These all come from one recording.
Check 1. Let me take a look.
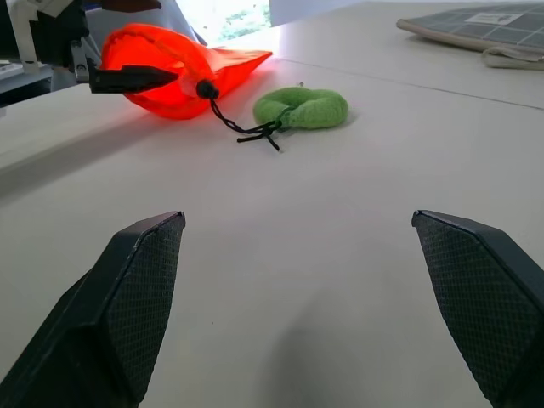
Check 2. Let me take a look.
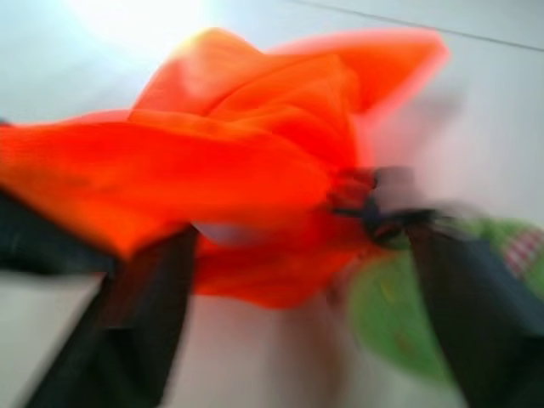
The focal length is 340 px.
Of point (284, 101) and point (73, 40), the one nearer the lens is point (284, 101).
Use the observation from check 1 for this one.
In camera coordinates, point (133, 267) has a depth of 2.6 in.
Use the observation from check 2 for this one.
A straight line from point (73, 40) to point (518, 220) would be 13.3 in long.
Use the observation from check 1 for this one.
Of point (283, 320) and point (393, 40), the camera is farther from point (393, 40).
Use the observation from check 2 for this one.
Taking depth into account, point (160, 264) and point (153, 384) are 0.9 in apart.
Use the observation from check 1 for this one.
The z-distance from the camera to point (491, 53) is 13.2 in.
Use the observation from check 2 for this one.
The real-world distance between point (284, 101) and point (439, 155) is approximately 3.3 in.
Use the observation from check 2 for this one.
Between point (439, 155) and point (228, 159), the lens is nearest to point (228, 159).
